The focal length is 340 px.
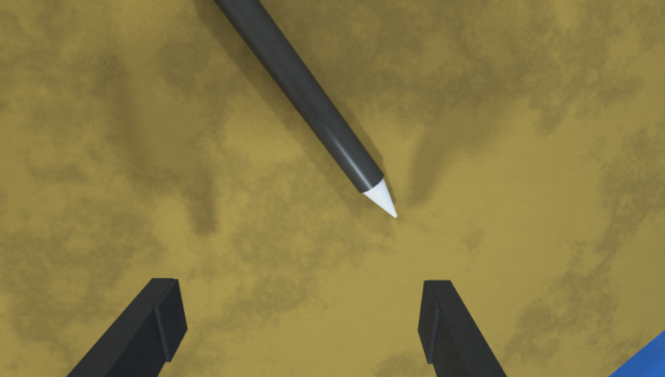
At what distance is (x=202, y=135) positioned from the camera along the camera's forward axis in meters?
0.145

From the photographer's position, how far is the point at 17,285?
14.6 cm

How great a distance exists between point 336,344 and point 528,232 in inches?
4.65

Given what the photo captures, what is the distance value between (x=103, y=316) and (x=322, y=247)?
0.342 ft

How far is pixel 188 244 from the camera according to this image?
0.506ft

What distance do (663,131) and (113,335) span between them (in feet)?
0.864

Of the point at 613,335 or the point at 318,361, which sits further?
the point at 613,335

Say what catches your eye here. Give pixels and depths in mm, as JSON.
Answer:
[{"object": "marker", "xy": [307, 96], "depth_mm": 135}]

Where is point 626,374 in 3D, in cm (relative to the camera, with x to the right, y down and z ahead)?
(35.9, 22.6, 41.6)

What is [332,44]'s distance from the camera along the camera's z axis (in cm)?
14.5

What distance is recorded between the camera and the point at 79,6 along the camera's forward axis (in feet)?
0.418

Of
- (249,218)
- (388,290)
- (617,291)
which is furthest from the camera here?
(617,291)

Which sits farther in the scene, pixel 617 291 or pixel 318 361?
pixel 617 291

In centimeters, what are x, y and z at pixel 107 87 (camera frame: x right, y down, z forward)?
(-8.9, -4.0, 13.5)

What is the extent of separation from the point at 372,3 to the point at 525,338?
0.199 meters

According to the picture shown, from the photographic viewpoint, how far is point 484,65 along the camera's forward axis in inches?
6.24

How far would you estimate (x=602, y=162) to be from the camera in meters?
0.181

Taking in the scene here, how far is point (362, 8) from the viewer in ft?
0.472
